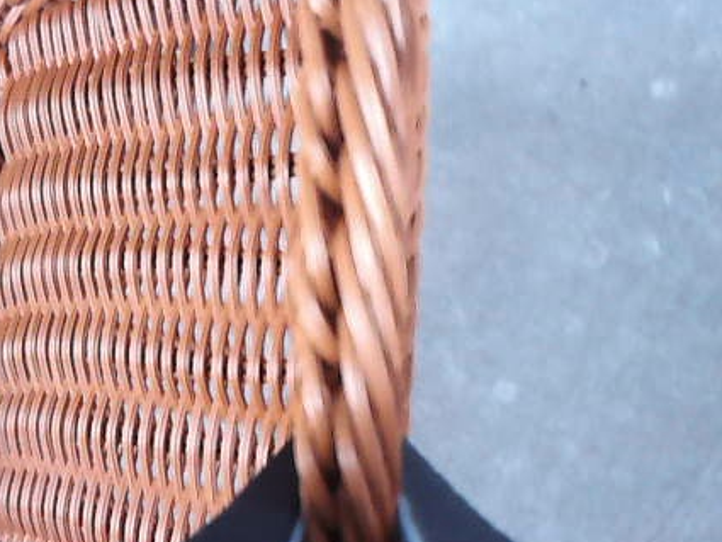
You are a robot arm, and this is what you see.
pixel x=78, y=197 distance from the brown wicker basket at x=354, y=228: 14.6 centimeters
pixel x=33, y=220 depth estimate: 22.2 centimeters
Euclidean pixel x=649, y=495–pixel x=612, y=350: 6.8 centimeters
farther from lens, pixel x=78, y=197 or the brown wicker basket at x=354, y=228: pixel x=78, y=197
